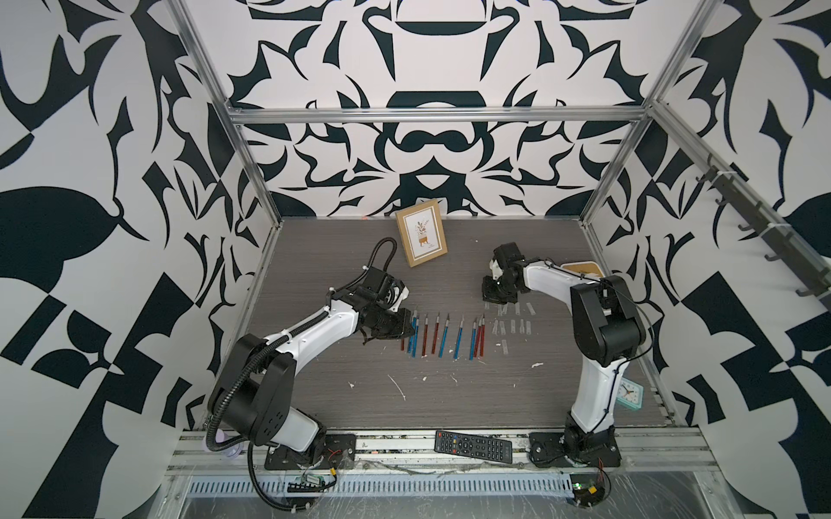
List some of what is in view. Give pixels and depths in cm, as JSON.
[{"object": "red knife capped", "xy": [433, 344], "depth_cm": 91.9}, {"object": "wooden picture frame", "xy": [420, 228], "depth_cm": 106.2}, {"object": "black remote control", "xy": [449, 442], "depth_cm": 76.1}]
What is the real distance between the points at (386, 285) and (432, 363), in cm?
30.2
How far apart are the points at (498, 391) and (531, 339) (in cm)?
18.4
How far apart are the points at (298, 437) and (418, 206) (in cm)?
68.2
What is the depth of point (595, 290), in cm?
58.1
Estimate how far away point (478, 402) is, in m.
0.833
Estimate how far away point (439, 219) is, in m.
1.067
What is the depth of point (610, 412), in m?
0.632
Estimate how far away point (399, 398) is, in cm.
83.4
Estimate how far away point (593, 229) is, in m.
1.266
